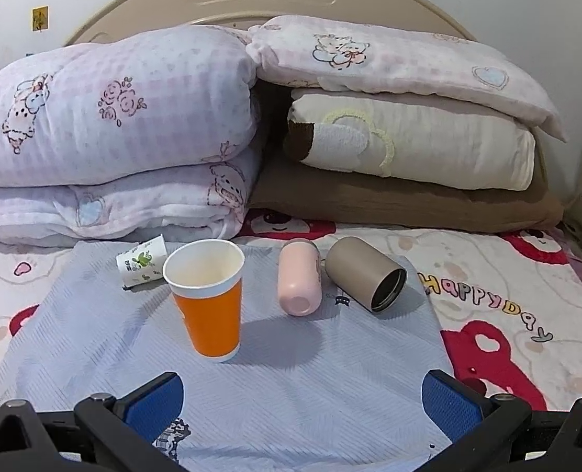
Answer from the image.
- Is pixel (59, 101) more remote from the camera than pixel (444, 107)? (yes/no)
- no
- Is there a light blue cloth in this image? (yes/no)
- yes
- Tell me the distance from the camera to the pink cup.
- 21 in
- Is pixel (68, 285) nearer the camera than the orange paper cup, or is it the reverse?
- the orange paper cup
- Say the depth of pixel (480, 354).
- 20 in
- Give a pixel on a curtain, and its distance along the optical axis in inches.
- not in frame
